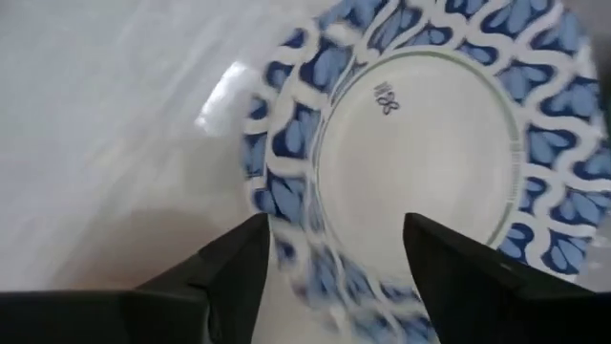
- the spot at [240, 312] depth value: 3 inches
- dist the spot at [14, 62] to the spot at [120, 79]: 2 inches
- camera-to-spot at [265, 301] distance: 8 inches
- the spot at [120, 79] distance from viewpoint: 7 inches
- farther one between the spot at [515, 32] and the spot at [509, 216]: the spot at [509, 216]
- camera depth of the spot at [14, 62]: 6 inches
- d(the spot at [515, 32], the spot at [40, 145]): 10 inches
